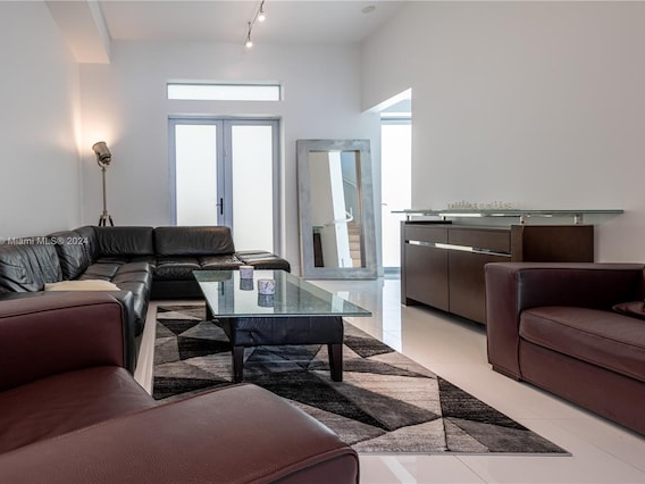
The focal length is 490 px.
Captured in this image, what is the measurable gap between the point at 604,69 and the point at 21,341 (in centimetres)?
331

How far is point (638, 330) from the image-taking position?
6.41ft

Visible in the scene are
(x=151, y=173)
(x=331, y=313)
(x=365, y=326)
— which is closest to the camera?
(x=331, y=313)

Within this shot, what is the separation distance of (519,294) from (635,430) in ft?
2.42

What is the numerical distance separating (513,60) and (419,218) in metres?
2.03

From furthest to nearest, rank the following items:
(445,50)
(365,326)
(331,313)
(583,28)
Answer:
1. (445,50)
2. (365,326)
3. (583,28)
4. (331,313)

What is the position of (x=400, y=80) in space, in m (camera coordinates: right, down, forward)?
(0.91, -1.89, 5.77)

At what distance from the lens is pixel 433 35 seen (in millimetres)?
4996

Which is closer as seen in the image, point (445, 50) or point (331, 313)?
point (331, 313)

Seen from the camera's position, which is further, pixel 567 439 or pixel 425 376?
pixel 425 376

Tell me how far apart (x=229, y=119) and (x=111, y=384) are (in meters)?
6.10

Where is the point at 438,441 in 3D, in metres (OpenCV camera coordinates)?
(0.43, 0.74, 1.84)

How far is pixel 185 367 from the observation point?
2.68 metres

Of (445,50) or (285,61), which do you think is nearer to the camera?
(445,50)

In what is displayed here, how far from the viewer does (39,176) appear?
4.18 m

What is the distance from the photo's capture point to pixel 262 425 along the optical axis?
0.59 metres

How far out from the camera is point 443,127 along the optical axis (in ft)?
15.9

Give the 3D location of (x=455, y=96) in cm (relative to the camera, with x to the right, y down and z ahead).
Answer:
(124, -136, 462)

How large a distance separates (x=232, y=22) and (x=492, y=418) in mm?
5457

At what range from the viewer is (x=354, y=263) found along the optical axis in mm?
6870

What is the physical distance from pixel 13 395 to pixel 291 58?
6.38 m

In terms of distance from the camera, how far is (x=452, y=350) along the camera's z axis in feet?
10.2

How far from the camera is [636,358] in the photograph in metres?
1.82
